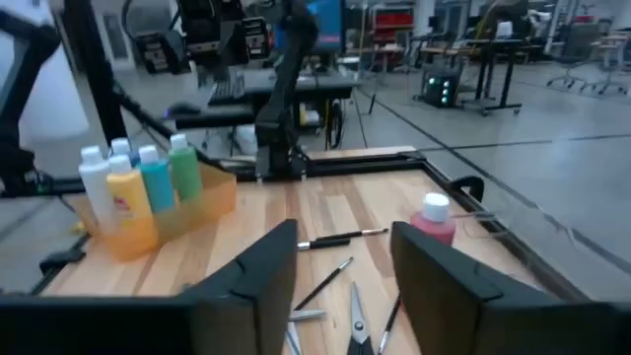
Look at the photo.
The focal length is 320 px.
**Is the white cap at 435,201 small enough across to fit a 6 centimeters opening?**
yes

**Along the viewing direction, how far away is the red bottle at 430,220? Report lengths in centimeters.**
35.5

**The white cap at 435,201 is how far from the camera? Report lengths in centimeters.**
35.1

